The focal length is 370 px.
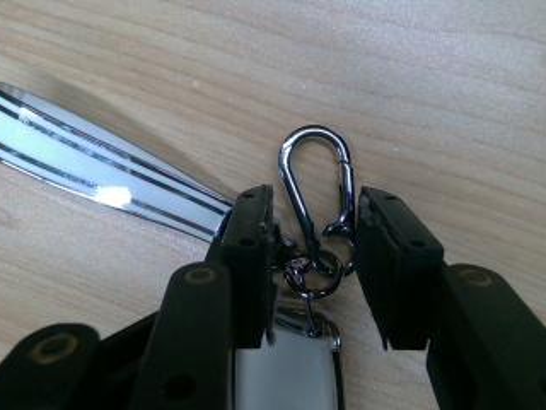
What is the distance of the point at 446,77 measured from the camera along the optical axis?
0.107m

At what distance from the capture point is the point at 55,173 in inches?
3.92

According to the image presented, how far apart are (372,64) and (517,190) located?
0.192ft

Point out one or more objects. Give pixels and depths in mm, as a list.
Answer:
- floppy strap [86, 161]: 99 mm

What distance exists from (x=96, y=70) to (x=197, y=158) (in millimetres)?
40

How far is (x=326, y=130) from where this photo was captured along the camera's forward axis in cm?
11.0

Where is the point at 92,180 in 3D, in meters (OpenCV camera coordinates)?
(-0.048, -0.007, 0.101)

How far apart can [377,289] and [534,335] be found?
0.031 m

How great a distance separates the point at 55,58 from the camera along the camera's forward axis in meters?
0.114

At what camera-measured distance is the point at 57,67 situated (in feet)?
0.377

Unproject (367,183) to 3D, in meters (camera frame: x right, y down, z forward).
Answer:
(0.029, -0.007, 0.113)

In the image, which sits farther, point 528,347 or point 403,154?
point 403,154

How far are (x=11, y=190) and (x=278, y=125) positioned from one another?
88 millimetres

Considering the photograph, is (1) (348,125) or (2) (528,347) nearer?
(2) (528,347)

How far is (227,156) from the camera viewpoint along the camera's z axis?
0.115 metres

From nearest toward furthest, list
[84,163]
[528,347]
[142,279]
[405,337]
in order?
1. [528,347]
2. [405,337]
3. [84,163]
4. [142,279]

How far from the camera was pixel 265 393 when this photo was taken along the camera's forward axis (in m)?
0.092

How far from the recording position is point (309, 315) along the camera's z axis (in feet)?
0.376
